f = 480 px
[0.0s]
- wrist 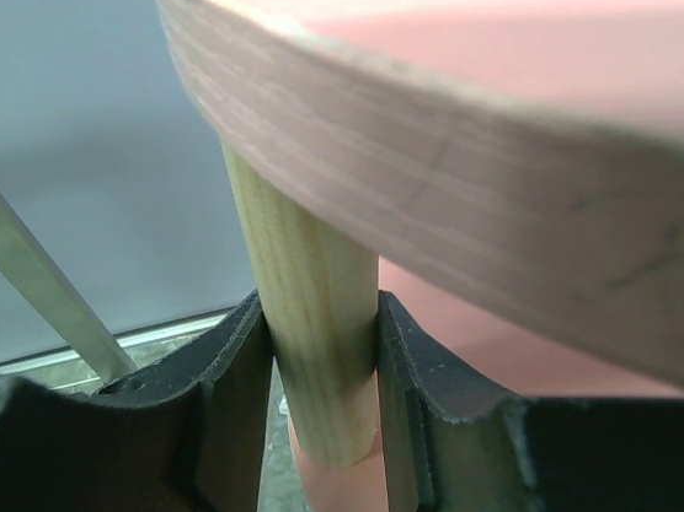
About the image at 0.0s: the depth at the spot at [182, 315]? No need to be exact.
18 in.

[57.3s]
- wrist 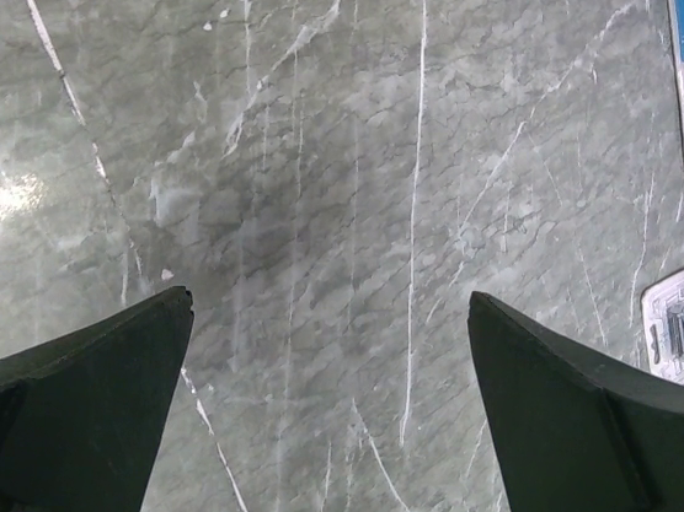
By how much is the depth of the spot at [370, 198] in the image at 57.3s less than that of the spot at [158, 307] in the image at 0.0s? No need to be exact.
7 in.

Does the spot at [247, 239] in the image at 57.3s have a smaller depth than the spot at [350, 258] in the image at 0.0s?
No.

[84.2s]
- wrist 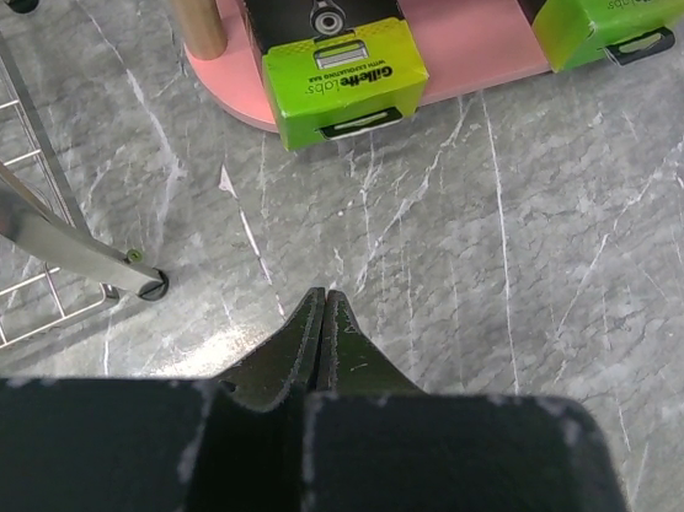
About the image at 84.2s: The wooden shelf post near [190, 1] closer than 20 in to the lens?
Yes.

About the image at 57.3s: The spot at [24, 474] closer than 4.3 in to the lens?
Yes.

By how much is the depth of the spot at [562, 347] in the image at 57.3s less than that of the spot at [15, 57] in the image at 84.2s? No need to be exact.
11 in.

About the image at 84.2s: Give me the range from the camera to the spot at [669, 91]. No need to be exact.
16 in.

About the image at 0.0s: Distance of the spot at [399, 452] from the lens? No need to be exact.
3 in.

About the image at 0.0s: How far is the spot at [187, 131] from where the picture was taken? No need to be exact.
13 in.

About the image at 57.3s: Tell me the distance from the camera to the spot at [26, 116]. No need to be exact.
8 in.

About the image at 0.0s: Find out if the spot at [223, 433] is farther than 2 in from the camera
Yes.

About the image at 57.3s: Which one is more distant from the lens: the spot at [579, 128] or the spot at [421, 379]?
The spot at [579, 128].

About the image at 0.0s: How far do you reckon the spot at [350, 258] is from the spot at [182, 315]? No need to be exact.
15 in.

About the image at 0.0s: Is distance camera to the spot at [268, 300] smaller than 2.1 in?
No.

